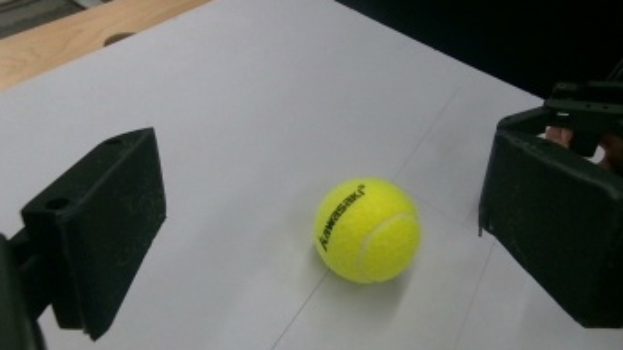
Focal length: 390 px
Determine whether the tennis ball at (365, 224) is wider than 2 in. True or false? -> true
